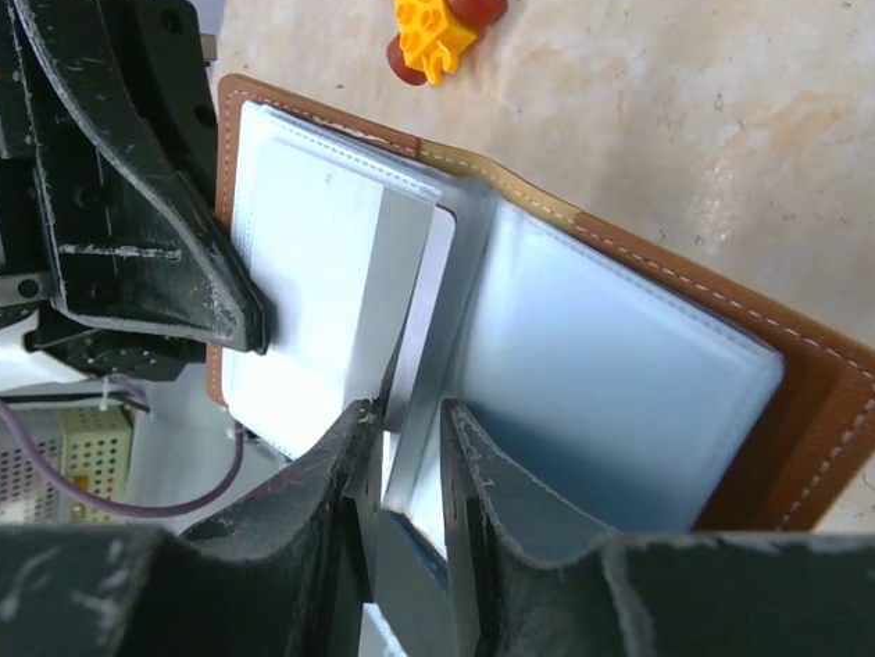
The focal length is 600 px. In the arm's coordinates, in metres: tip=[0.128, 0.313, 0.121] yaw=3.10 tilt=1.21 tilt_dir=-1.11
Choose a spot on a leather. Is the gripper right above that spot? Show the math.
Leather: pixel (838, 406)
Where the gripper would land: (408, 410)
Error right in the image ≈ 0.086 m
Error up in the image ≈ 0.004 m
Image right, in the arm's axes = (cos(yaw), sin(yaw)) = (cos(3.10), sin(3.10)) = (-0.999, 0.042)
Image up, in the arm's axes = (-sin(yaw), cos(yaw)) = (-0.042, -0.999)
Move = error right · image right + error up · image up = 0.086 · (-0.999, 0.042) + 0.004 · (-0.042, -0.999) = (-0.086, 0.000) m
Target = tip + move = (0.128, 0.313) + (-0.086, 0.000) = (0.042, 0.313) m
Length of the move = √((-0.086)² + 0.000²) = 0.086 m
Lined up (within 0.02 m)? 0.086 ≥ 0.02, so no
